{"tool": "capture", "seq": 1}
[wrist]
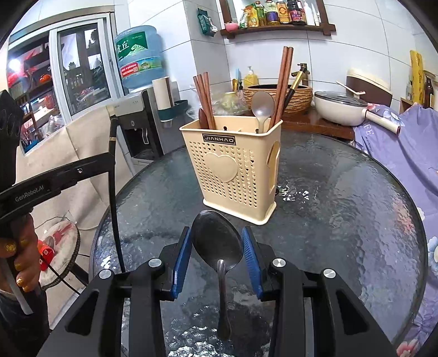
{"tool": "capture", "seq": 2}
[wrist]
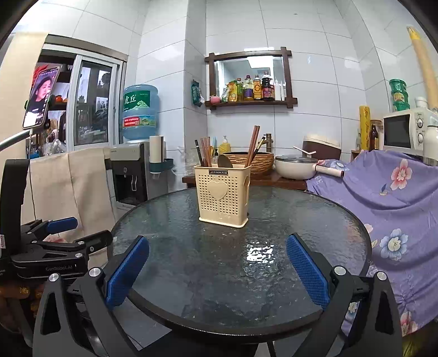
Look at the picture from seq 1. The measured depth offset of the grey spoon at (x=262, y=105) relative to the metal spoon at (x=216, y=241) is 9.4 centimetres.
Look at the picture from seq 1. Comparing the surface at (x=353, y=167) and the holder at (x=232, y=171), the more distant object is the surface at (x=353, y=167).
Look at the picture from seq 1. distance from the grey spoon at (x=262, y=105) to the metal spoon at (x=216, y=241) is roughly 18.1 centimetres
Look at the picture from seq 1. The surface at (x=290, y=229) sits 25.2 centimetres from the camera.
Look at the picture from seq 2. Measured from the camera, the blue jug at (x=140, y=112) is 98.4 centimetres away.
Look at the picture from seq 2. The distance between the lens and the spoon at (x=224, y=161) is 44.4 centimetres.
